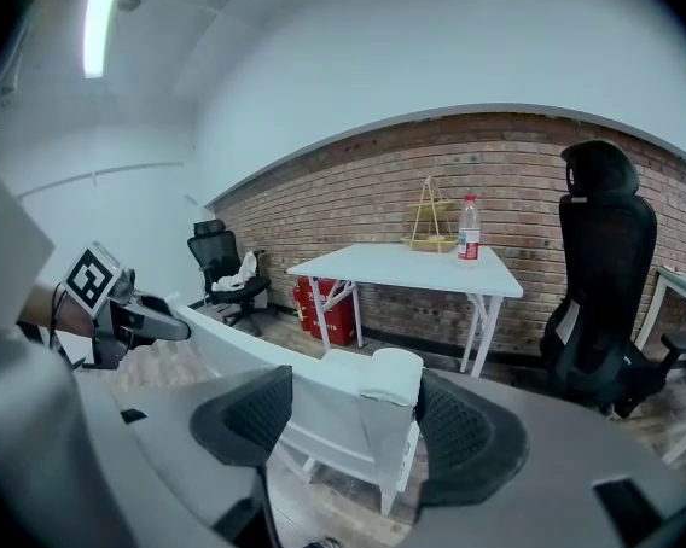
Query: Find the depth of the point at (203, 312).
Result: 216.8 centimeters
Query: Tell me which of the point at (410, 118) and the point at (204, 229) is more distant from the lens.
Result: The point at (204, 229)
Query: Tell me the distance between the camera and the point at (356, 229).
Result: 118.3 centimeters
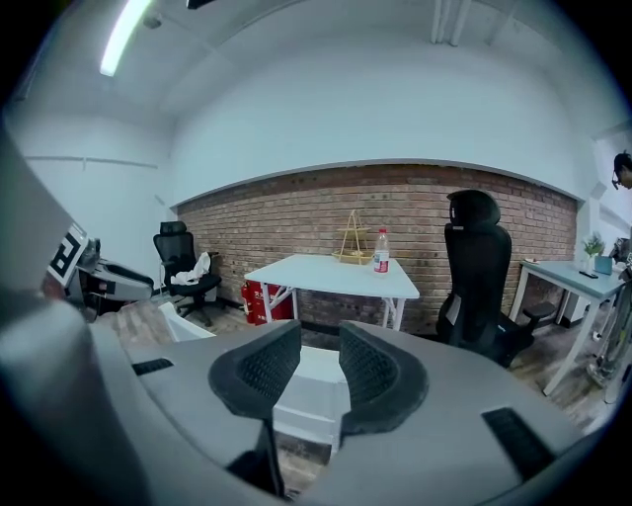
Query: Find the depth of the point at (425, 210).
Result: 89.5 centimeters
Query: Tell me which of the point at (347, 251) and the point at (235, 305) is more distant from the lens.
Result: The point at (235, 305)
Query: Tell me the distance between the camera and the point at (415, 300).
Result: 99.9 centimeters
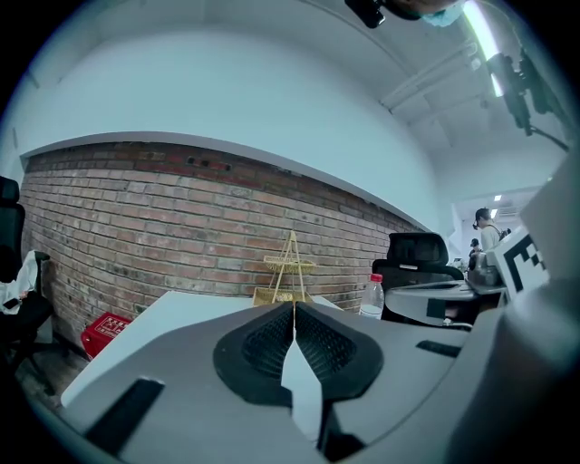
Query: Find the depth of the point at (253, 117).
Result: 51.8 centimeters
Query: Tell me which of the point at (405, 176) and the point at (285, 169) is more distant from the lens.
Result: The point at (405, 176)
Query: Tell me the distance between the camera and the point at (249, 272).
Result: 63.0 centimeters
